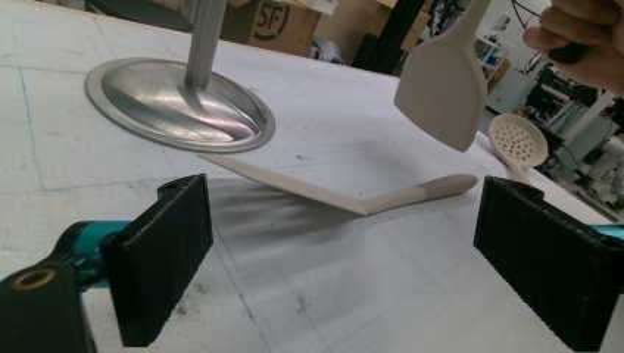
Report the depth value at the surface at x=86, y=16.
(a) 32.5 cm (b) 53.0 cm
(a) 32.5 cm
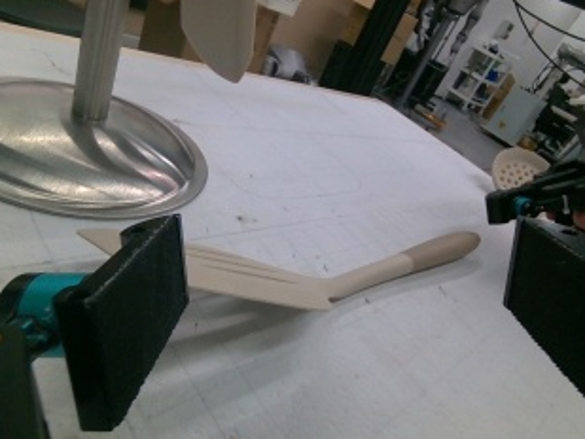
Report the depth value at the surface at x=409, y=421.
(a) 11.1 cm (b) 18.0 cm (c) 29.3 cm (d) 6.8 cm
(b) 18.0 cm
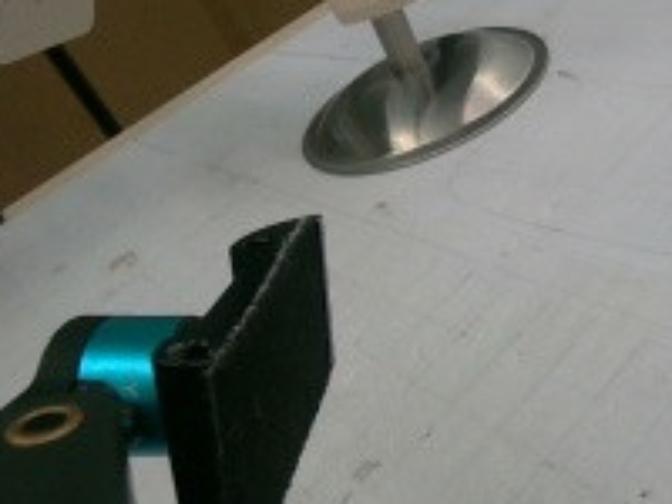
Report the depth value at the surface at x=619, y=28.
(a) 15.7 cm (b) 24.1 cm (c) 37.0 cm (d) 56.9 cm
(c) 37.0 cm
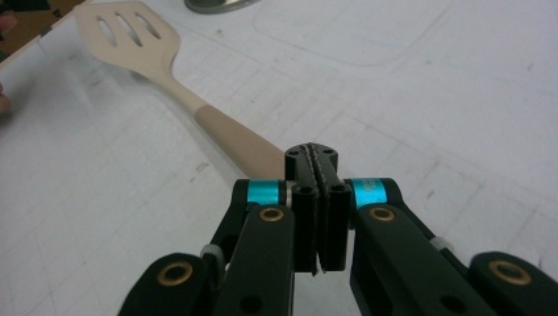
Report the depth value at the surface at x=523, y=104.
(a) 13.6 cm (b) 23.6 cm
(a) 13.6 cm
